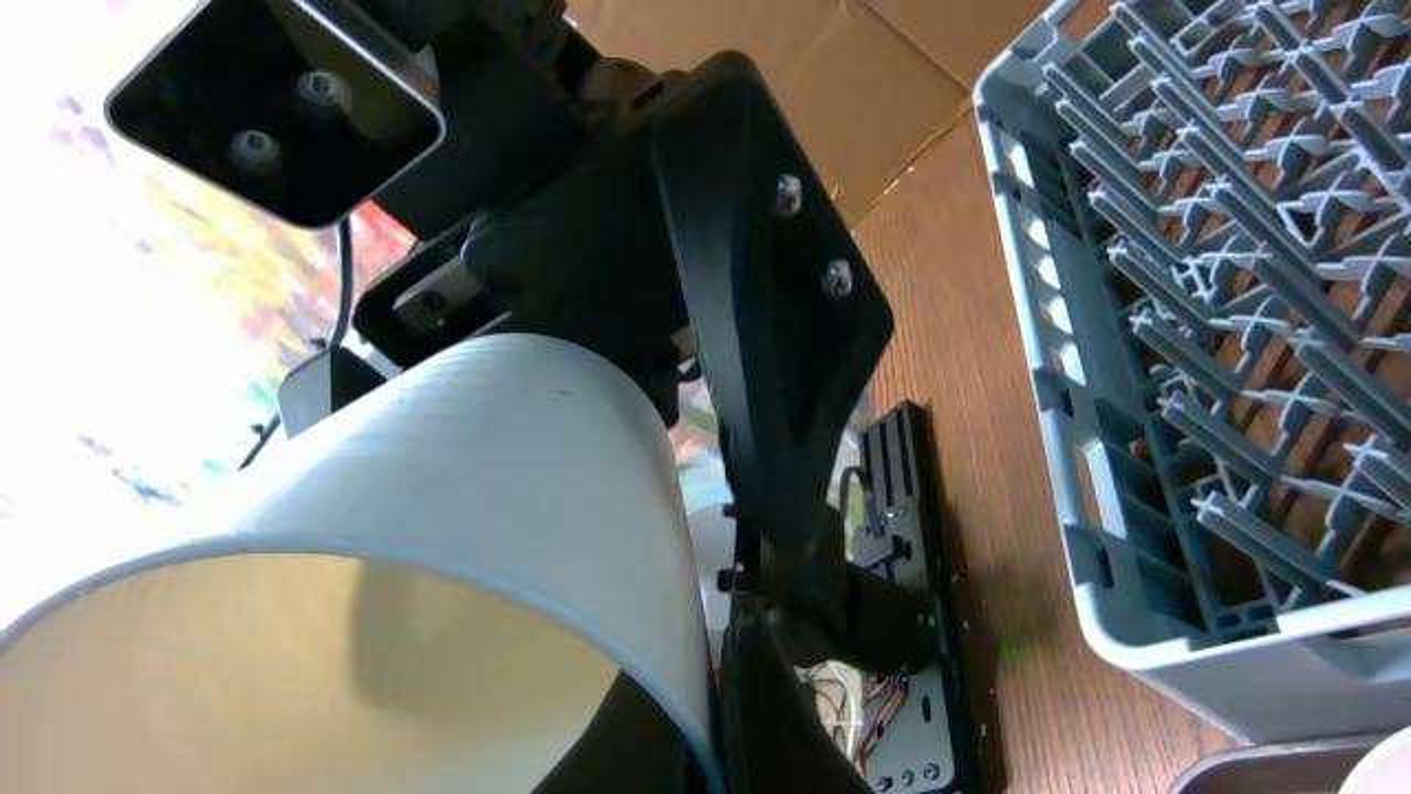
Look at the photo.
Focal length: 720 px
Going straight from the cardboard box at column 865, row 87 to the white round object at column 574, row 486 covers 77.4 cm.
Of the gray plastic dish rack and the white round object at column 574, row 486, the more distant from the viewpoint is the gray plastic dish rack.
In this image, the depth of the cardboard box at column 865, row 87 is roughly 75.6 cm.
